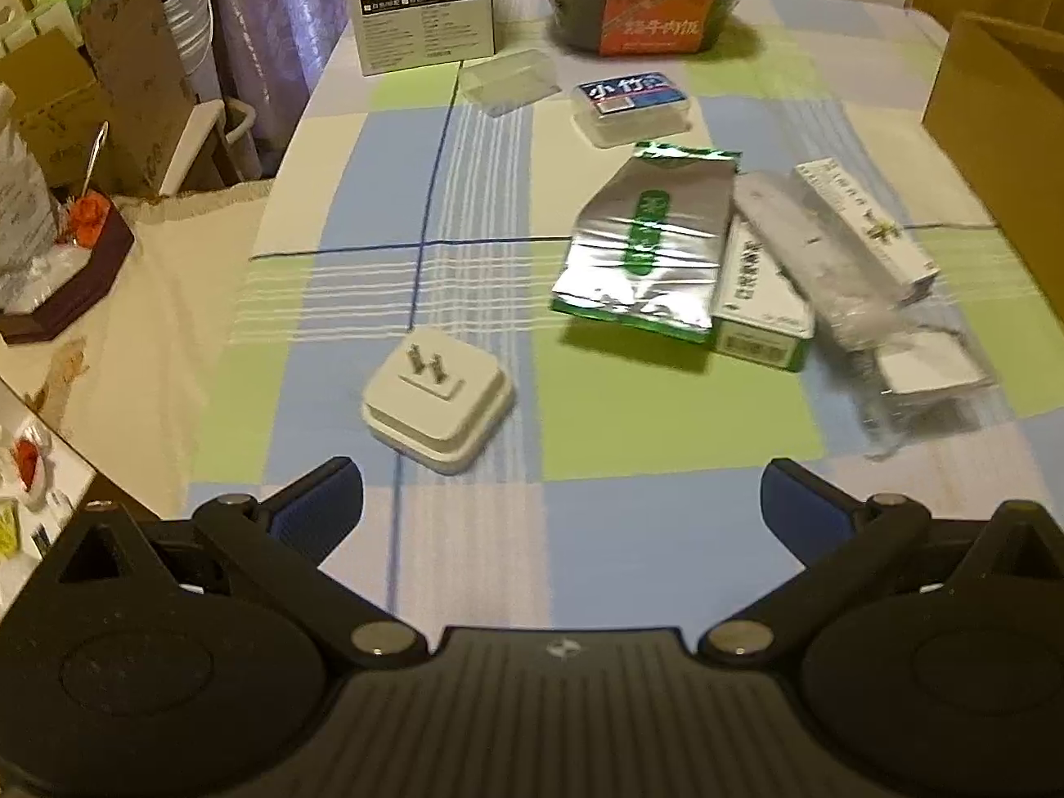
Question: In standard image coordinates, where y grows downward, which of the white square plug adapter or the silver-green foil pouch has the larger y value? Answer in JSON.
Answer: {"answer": "the white square plug adapter"}

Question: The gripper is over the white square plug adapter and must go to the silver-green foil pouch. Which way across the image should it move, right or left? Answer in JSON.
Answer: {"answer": "right"}

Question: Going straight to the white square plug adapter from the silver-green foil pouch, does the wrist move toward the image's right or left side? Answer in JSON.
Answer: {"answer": "left"}

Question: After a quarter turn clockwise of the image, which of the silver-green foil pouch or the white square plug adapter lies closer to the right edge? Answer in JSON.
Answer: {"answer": "the silver-green foil pouch"}

